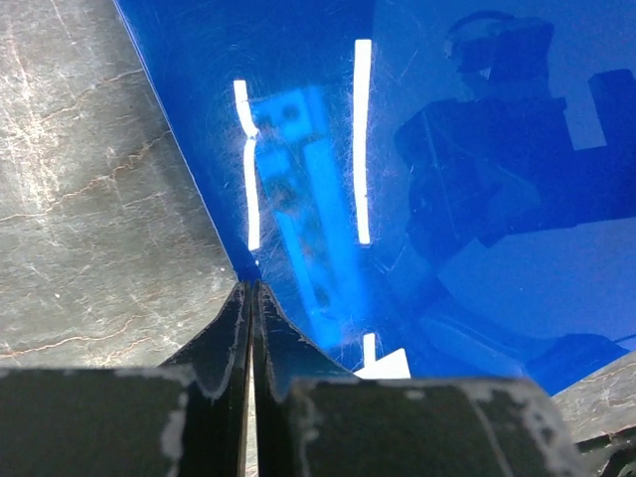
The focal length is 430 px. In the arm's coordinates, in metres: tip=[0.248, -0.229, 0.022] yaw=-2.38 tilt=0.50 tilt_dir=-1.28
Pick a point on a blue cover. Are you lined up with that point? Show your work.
Blue cover: pixel (424, 139)
Going straight down, the gripper lands at: (242, 273)
Error right in the picture: about 0.070 m
Error up in the picture: about 0.047 m
Picture right, in the arm's axes = (cos(yaw), sin(yaw)) = (cos(-2.38), sin(-2.38)) = (-0.724, -0.690)
Picture up, in the arm's axes = (-sin(yaw), cos(yaw)) = (0.690, -0.724)
Move = error right * picture right + error up * picture up = 0.070 * (-0.724, -0.690) + 0.047 * (0.690, -0.724) = (-0.018, -0.082) m
New position = tip + move = (0.248, -0.229) + (-0.018, -0.082) = (0.230, -0.311) m
Distance to move = sqrt((-0.018)^2 + (-0.082)^2) = 0.084 m
Lined up (within 0.02 m)? 0.084 >= 0.02, so no
